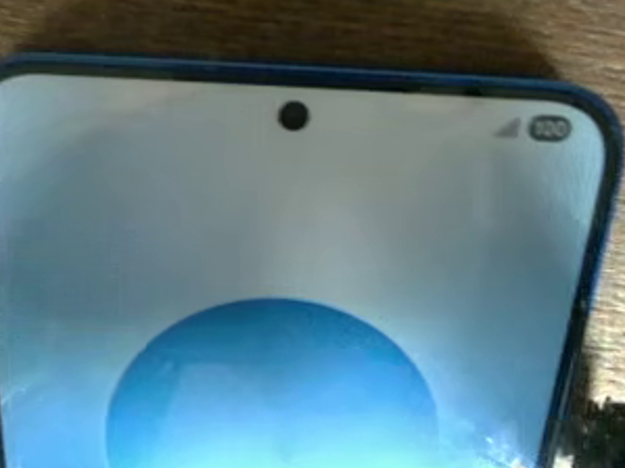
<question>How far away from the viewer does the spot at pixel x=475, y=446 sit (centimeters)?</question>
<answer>approx. 9.4 cm</answer>
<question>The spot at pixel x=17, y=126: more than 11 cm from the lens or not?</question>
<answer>no</answer>
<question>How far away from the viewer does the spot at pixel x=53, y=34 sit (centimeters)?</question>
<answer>approx. 8.0 cm</answer>
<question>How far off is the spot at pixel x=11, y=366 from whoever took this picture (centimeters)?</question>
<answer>approx. 8.6 cm</answer>
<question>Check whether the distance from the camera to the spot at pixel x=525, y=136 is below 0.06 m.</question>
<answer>no</answer>
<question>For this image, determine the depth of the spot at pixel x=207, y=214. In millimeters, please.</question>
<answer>approx. 80 mm</answer>
